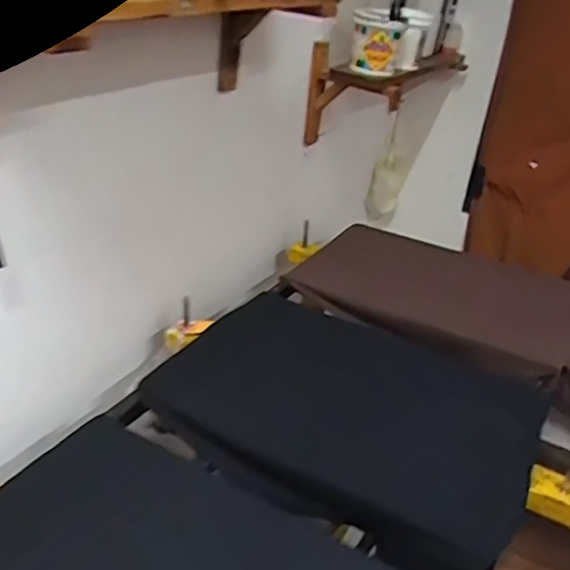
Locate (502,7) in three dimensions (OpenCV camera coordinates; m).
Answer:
(0.566, -0.723, 1.592)

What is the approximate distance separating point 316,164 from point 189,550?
139.4cm

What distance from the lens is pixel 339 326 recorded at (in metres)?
1.44

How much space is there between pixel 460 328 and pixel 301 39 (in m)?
0.76

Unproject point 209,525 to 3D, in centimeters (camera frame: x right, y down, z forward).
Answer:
(-9.5, 30.0, 76.2)

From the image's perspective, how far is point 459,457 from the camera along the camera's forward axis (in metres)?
1.49

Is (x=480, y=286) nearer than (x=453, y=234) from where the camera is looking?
Yes

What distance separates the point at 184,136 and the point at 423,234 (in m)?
1.11

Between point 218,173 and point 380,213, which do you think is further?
point 380,213

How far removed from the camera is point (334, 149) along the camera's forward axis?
192.3 centimetres

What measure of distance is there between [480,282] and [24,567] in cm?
96.7

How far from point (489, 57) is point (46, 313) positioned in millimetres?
1363

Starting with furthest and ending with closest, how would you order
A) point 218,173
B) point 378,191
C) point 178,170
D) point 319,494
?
point 378,191, point 218,173, point 178,170, point 319,494

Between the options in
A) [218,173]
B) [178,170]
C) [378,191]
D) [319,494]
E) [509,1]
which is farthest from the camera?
[378,191]

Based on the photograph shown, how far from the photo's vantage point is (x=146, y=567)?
70.0cm

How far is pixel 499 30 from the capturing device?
1.62 metres

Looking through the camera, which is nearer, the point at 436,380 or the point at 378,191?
the point at 436,380

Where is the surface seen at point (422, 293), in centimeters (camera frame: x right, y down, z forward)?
(30.4, 1.9, 135.0)

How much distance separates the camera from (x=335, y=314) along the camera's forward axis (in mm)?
1418

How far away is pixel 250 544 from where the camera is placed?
29.90 inches

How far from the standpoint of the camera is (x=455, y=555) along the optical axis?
32.40 inches

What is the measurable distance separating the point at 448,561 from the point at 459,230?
136.0cm

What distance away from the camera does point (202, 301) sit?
4.330ft
